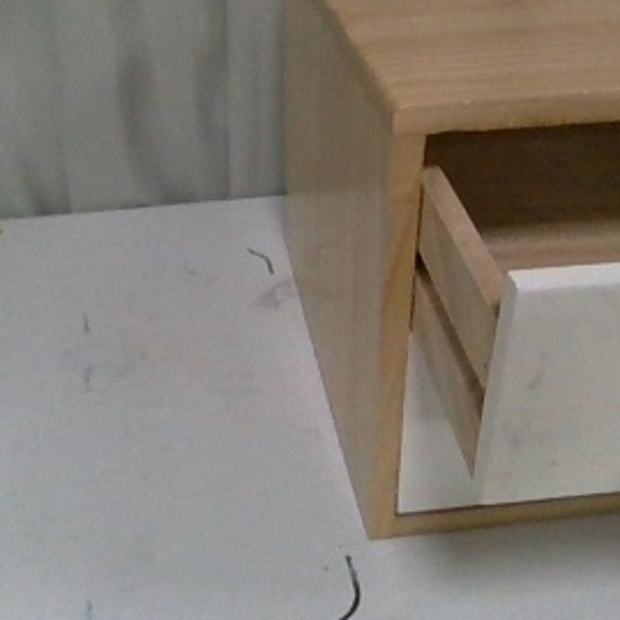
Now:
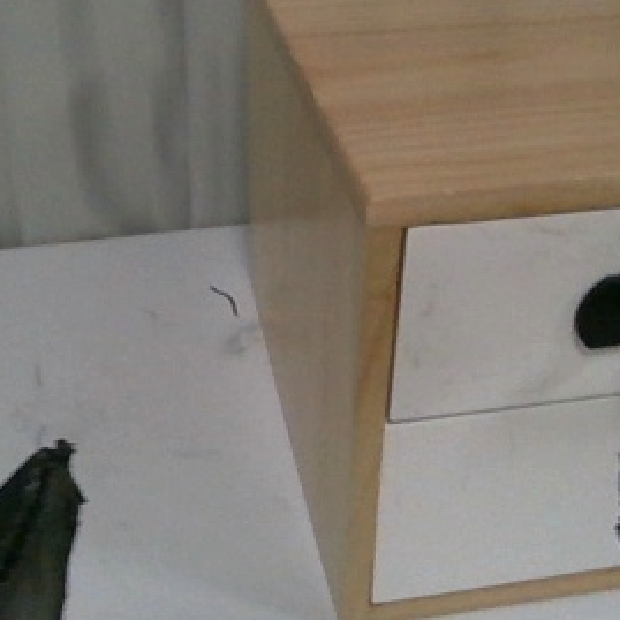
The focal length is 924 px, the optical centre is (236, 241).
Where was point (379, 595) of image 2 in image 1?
[403, 506]
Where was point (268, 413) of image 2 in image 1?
[302, 358]
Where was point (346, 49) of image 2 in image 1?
[377, 0]
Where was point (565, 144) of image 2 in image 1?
[575, 67]
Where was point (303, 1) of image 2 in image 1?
out of view
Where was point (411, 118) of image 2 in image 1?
[435, 49]
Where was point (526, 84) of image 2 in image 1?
[542, 24]
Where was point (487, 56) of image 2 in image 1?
[507, 4]
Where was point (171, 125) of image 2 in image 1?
[213, 97]
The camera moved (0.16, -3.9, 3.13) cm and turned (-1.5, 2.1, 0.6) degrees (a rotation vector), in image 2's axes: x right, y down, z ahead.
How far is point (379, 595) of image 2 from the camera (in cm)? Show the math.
Match in image 1: (403, 506)
Lens distortion: small
Without the rotation = (403, 506) rotated by (1.5, -2.1, -0.6) degrees = (370, 477)
Parallax in y = 477 - 595 = -118 px
Pixels from centre = 477 - 241 = 236 px
Depth = (focal length × move down - pixels from centre × move ahead) / parallax = (924 × (-3.9) - 236 × 3.13) / (-118) = (-3603.6 - 738.68) / (-118) = -4342.28 / (-118) = 36.8 cm
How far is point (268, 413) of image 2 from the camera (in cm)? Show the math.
Match in image 1: (302, 358)
Lens distortion: small
Without the rotation = (302, 358) rotated by (1.5, -2.1, -0.6) degrees = (269, 333)
Parallax in y = 333 - 413 = -80 px
Pixels from centre = 333 - 241 = 92 px
Depth = (focal length × move down - pixels from centre × move ahead) / parallax = (924 × (-3.9) - 92 × 3.13) / (-80) = (-3603.6 - 287.96) / (-80) = -3891.56 / (-80) = 48.6 cm
